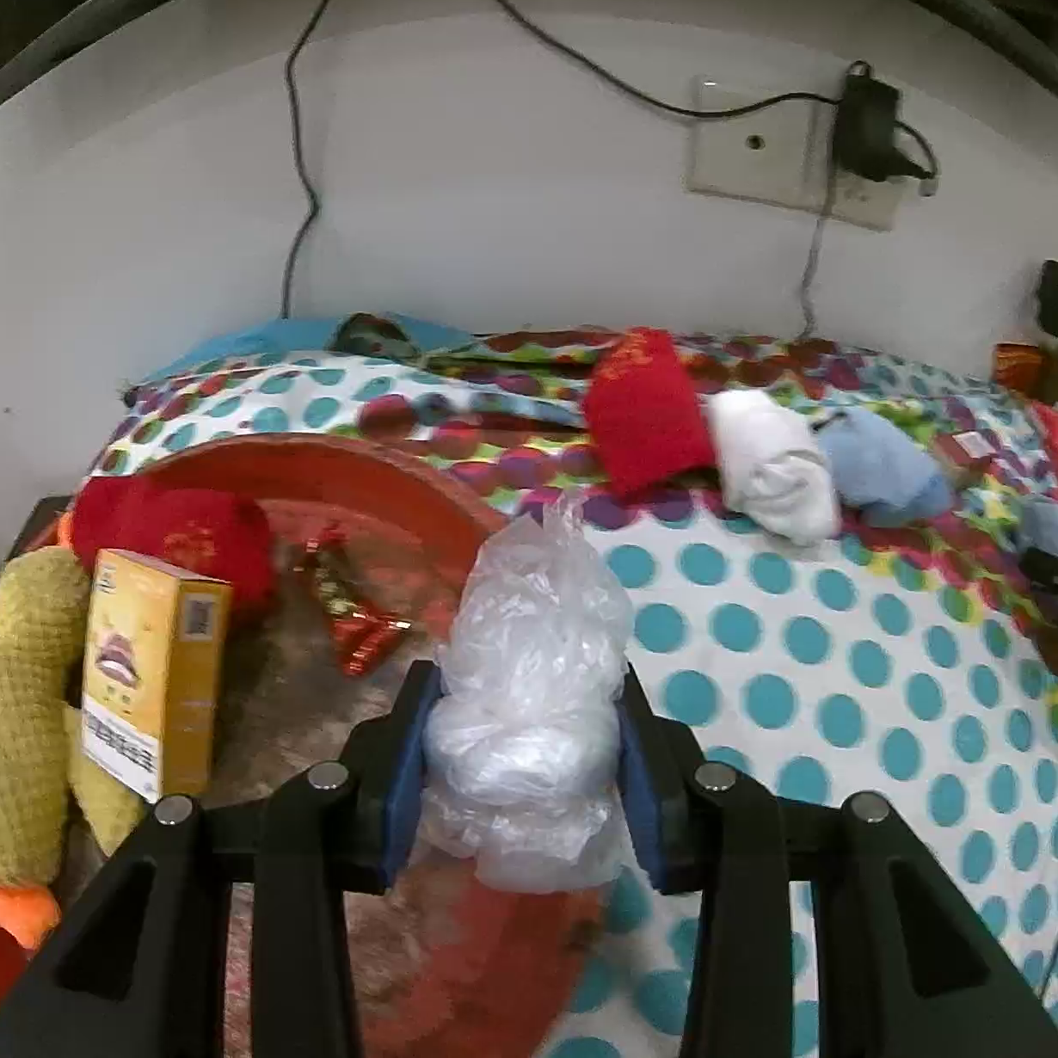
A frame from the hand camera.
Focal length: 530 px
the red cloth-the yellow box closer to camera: yellow box
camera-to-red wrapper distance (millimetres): 200
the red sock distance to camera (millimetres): 247
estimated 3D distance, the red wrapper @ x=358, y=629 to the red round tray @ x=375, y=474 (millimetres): 74
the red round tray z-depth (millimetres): 235
